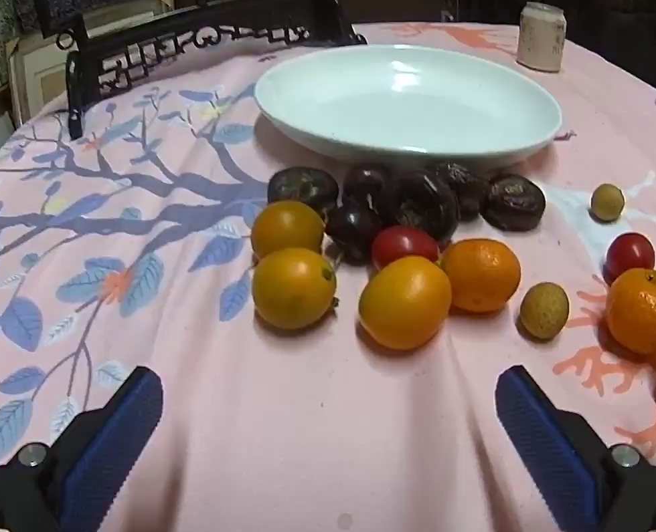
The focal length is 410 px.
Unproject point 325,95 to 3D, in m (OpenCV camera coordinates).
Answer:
(-0.002, -0.159, 0.362)

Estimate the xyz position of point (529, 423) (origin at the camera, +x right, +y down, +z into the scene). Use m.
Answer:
(0.051, 0.040, 0.090)

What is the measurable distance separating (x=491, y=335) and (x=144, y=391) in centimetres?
14.6

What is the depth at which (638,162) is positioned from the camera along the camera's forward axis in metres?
0.281

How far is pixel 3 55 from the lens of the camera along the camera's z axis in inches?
37.65

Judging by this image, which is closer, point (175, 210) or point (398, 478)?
point (398, 478)

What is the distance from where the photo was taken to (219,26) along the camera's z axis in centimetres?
45.7

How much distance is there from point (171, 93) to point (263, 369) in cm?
37.2

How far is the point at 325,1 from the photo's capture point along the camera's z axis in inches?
19.08

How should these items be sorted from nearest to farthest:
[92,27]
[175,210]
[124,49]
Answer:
1. [175,210]
2. [124,49]
3. [92,27]

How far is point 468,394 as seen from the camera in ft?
0.512

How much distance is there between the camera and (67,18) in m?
0.353

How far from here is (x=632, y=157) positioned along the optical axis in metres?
0.287

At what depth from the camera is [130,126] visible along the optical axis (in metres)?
0.371

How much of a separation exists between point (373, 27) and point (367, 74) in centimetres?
29.8

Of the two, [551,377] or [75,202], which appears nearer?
[551,377]

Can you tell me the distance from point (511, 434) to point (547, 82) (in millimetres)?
468

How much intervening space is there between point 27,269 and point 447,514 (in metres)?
0.281

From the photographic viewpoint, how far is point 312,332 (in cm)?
18.5

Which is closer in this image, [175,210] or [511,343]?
[511,343]

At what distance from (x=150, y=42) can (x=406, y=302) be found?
1.551 ft

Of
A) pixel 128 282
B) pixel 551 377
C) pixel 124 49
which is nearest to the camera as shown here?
pixel 551 377

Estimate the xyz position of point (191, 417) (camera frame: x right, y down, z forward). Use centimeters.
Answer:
(-5.6, 6.3, 15.5)
